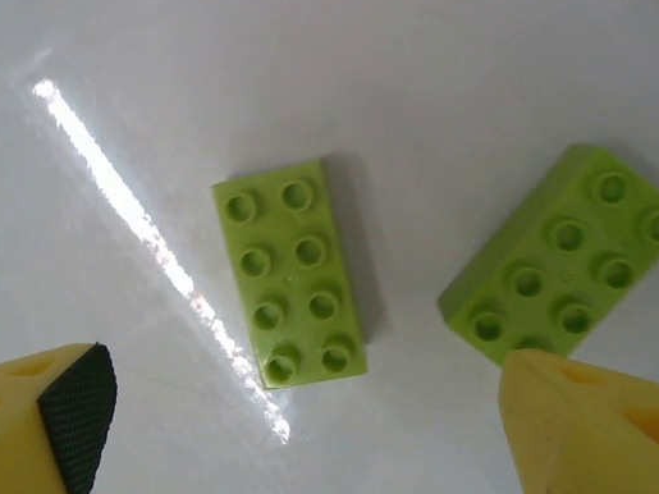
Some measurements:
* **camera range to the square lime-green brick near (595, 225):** 13 centimeters
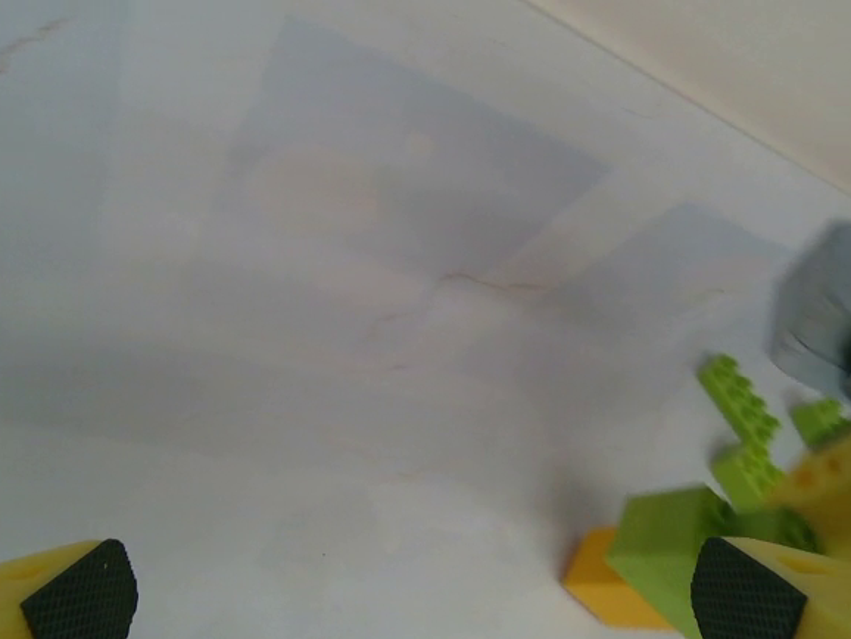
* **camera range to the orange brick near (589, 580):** 25 centimeters
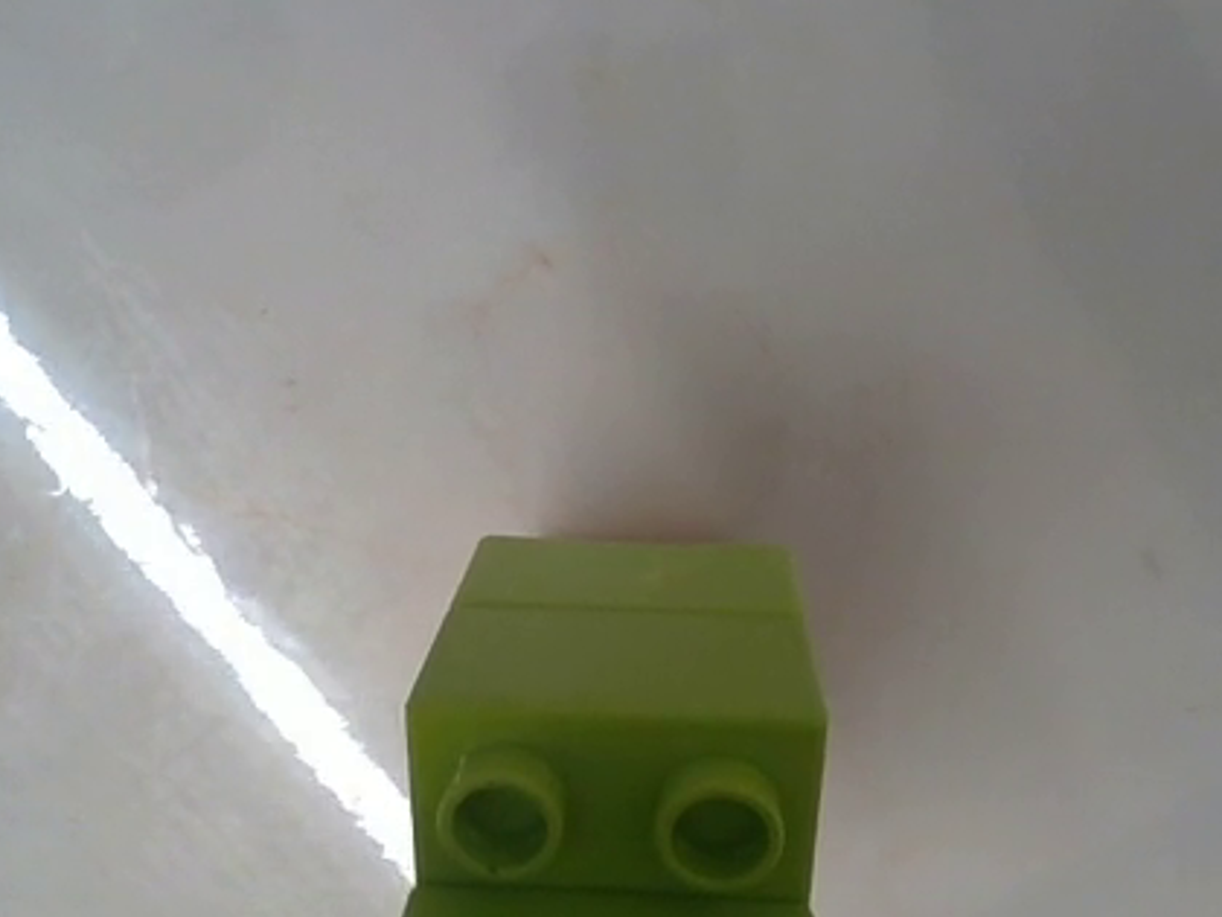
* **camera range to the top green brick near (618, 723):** 8 centimeters
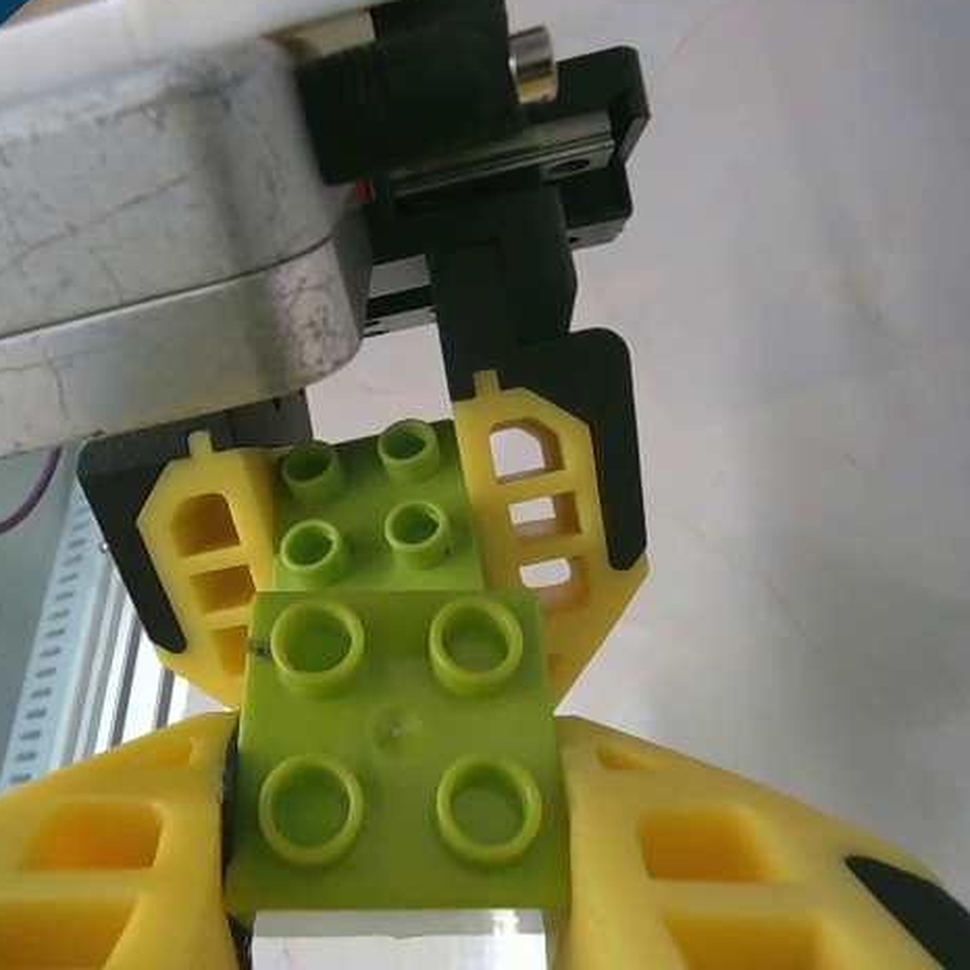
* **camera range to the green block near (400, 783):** 8 centimeters
